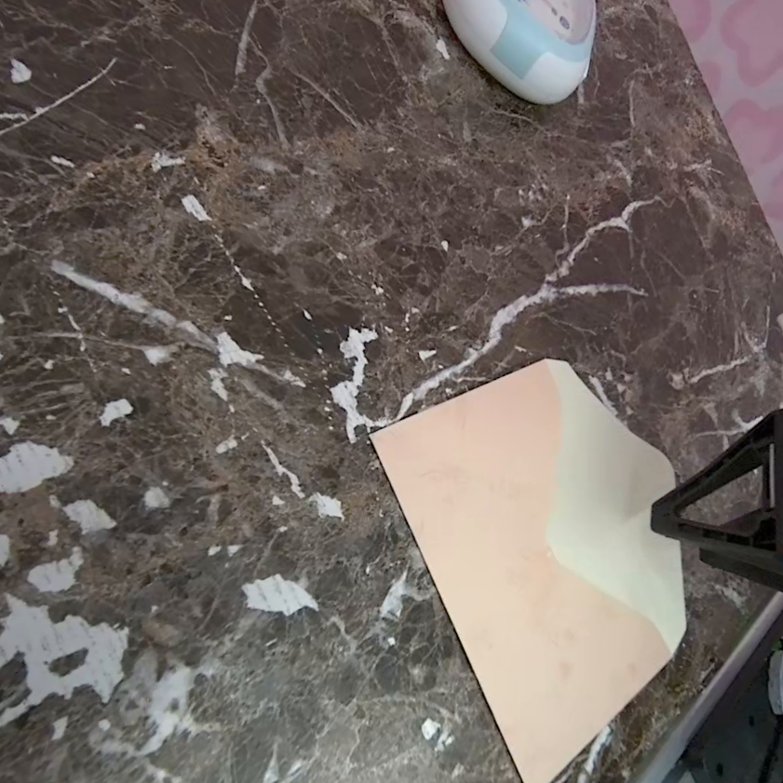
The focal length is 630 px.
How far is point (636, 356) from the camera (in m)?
0.382
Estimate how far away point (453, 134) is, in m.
0.338
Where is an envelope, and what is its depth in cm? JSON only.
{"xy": [495, 546], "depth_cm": 28.5}
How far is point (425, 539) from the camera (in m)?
0.268
